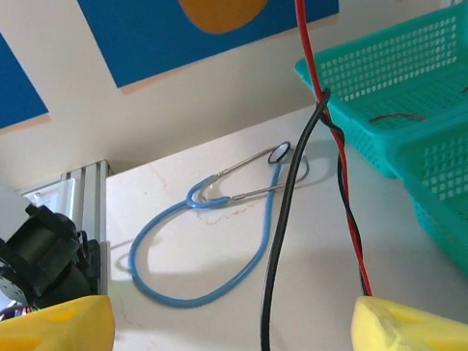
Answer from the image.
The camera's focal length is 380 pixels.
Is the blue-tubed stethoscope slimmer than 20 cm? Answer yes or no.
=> no
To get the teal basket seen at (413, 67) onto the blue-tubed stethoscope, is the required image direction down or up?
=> down
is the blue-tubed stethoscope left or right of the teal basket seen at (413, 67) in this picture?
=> left
